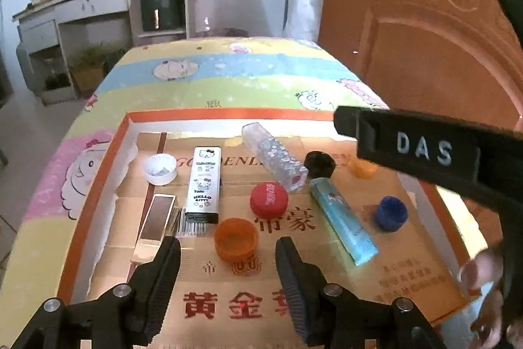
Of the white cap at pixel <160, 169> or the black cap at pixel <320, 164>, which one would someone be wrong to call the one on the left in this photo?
the black cap
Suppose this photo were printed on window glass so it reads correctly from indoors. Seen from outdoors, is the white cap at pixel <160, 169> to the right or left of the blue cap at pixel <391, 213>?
right
